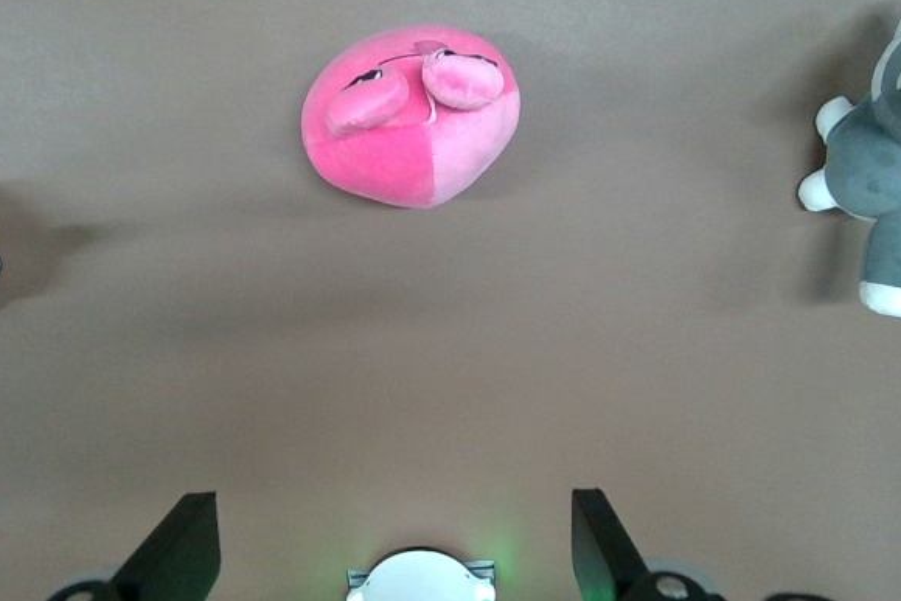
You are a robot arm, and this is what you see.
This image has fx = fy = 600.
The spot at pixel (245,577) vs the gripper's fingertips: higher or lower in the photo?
lower

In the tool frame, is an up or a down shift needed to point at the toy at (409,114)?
up

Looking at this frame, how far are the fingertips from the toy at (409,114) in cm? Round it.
about 33 cm

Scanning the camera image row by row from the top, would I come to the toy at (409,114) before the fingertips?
yes

